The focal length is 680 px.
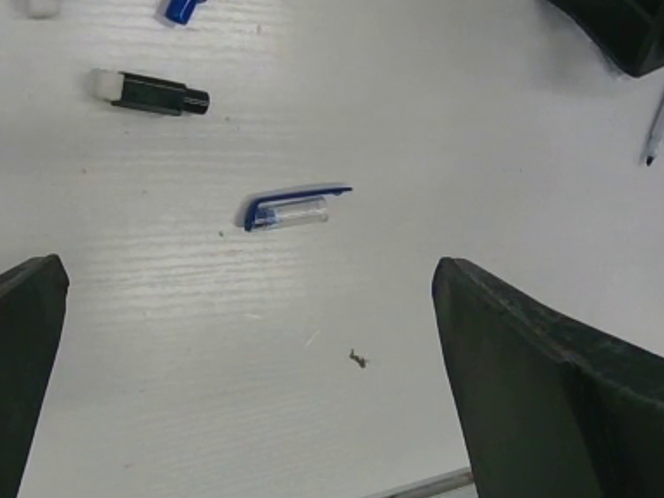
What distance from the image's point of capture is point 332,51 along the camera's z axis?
0.274 m

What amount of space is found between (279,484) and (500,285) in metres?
0.212

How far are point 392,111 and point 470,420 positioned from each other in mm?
188

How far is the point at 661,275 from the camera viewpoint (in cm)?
42.1

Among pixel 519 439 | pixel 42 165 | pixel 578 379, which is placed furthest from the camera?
pixel 42 165

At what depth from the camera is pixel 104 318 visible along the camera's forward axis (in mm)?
248

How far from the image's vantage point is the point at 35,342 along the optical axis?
0.430 ft

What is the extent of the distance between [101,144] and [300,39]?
9.0cm

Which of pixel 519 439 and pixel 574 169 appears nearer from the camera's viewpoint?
pixel 519 439

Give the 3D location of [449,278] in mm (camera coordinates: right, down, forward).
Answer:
(24, 6, 144)

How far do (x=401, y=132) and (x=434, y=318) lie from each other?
0.302 ft

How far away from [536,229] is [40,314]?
0.278 meters

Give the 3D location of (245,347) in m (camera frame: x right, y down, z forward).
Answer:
(-0.036, 0.041, 0.282)

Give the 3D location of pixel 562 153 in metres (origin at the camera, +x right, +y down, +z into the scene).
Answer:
(0.118, -0.049, 0.356)

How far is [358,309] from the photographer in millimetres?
308

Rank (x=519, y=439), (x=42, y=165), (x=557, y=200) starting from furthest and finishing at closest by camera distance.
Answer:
1. (x=557, y=200)
2. (x=42, y=165)
3. (x=519, y=439)

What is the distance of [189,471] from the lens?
28.1 centimetres

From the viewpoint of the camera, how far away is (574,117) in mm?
355

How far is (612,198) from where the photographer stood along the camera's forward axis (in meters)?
0.385

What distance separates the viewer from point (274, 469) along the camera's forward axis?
303mm

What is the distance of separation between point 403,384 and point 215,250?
12.1 cm

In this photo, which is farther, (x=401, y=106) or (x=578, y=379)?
(x=401, y=106)

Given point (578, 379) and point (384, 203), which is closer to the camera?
point (578, 379)
